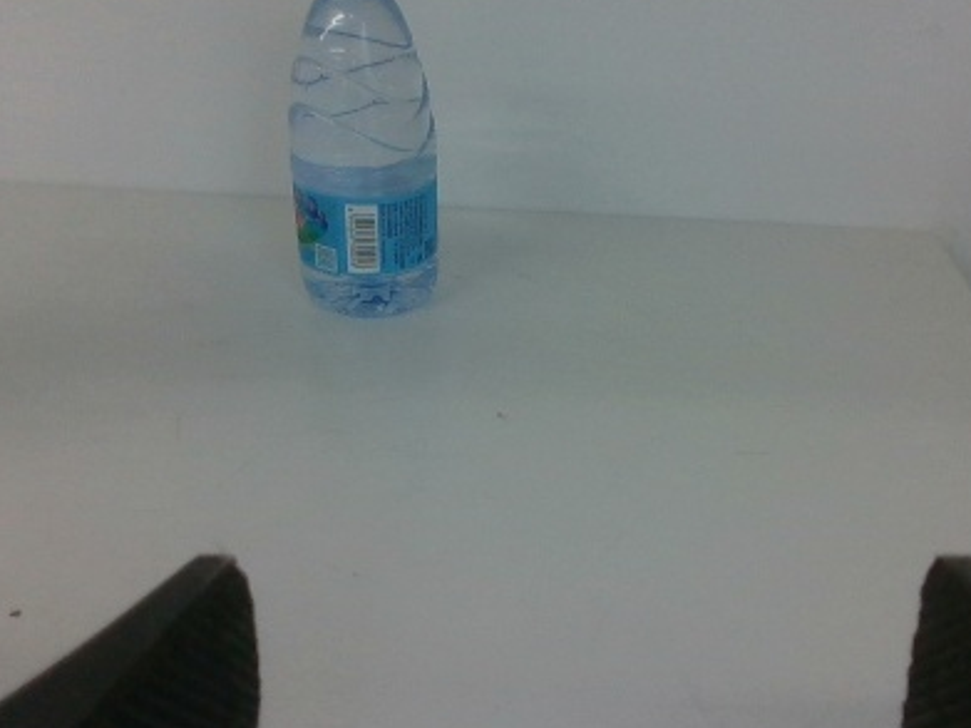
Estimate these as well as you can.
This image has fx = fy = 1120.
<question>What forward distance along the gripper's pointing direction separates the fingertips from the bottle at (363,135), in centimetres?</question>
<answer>38.3 cm forward.</answer>
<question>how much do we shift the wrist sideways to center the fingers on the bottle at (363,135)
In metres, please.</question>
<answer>I'd say 0.080 m left.</answer>
